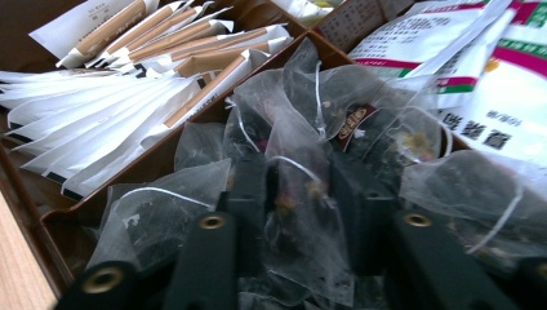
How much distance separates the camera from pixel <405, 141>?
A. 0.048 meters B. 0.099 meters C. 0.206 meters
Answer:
B
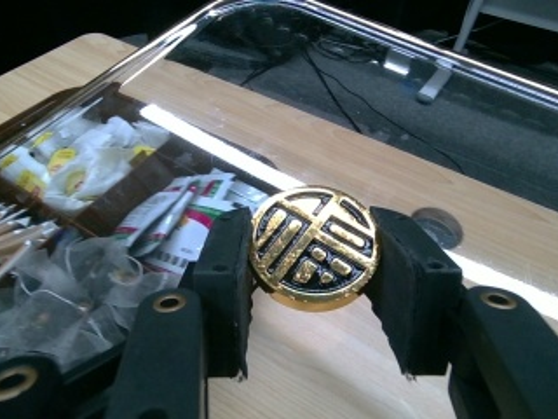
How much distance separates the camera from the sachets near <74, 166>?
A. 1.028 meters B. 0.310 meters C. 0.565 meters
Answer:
B
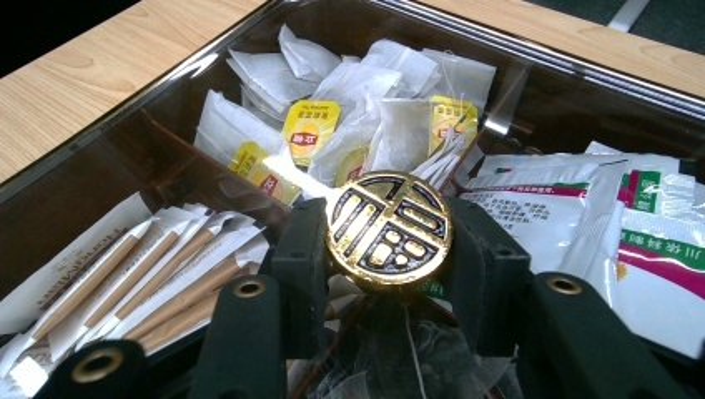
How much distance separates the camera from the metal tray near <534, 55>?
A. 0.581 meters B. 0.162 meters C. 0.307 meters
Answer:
B
